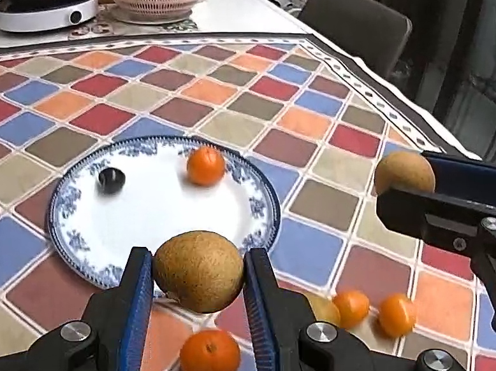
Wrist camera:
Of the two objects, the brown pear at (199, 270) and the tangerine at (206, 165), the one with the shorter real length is the brown pear.
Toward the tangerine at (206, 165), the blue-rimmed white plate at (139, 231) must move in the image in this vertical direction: up.
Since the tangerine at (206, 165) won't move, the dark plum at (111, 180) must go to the right in the image to meet it.
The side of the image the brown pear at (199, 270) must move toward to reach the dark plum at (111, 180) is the left.
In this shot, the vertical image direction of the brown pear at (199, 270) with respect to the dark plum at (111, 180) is down.
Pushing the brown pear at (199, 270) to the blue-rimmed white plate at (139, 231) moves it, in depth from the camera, farther
